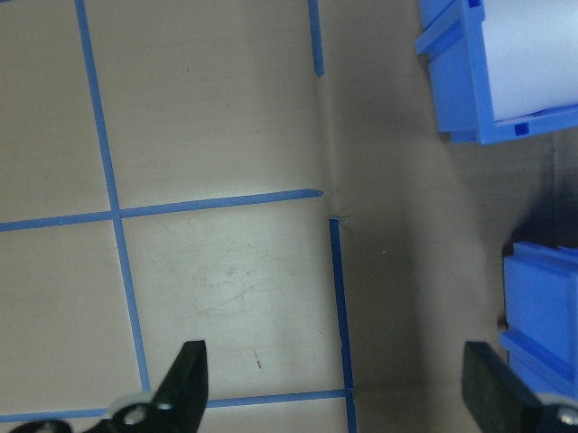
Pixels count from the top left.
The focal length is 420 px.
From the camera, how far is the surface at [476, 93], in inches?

The depth is 13 inches.

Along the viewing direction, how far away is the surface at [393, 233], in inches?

I'd say 18 inches.

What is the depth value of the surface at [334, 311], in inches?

Around 19 inches.

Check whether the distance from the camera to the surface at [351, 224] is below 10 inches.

No

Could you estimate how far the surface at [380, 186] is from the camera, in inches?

I'd estimate 18 inches.

